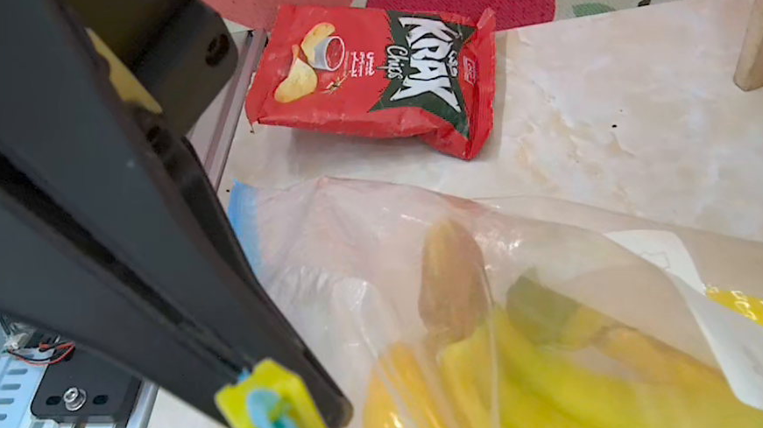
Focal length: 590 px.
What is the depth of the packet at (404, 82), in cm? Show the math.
Physical size ≈ 19.2 cm
Edge pixels: (253, 79), (494, 84)
Size in the image = √((494 - 253)² + (84 - 79)²) = 241 px
Distance = focal length × physical size / size in the image = 590 × 19.2 / 241 = 47.0 cm
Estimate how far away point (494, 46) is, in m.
0.484
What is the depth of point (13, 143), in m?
0.078
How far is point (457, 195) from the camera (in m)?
0.415
